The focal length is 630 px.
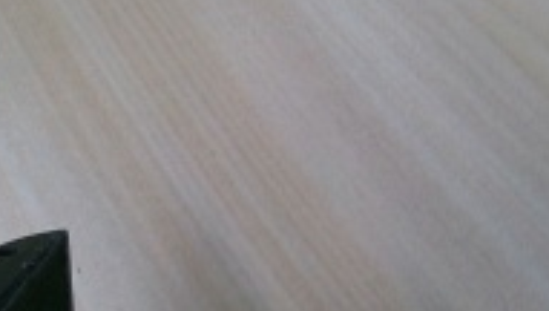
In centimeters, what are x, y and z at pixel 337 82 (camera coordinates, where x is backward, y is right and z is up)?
(-14.7, 1.4, 1.6)

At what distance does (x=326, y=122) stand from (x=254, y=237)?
1.22 inches

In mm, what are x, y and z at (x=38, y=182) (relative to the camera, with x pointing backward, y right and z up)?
(-145, -56, -7)

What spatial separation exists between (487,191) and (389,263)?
0.026 metres

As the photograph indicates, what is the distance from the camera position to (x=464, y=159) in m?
0.138

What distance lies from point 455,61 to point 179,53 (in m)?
0.065

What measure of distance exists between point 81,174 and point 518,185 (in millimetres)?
98

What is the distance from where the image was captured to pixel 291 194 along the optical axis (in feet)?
0.455

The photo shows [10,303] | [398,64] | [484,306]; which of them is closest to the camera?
[10,303]

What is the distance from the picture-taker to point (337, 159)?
0.461ft

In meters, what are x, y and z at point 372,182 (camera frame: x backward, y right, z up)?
(-0.138, 0.021, -0.006)

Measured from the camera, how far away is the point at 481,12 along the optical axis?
150 millimetres

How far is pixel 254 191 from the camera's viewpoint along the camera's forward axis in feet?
0.458

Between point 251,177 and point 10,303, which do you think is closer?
point 10,303

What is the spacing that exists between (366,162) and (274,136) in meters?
0.022

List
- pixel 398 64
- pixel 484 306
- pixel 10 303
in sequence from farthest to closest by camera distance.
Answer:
pixel 398 64 → pixel 484 306 → pixel 10 303

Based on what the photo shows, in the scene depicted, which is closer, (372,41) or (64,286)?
(64,286)

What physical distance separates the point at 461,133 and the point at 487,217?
0.064 ft

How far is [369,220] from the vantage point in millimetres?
135

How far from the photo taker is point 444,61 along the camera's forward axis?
0.481 feet

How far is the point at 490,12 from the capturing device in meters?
0.150

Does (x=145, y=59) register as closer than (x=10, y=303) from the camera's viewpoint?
No

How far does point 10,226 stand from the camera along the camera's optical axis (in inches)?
5.57
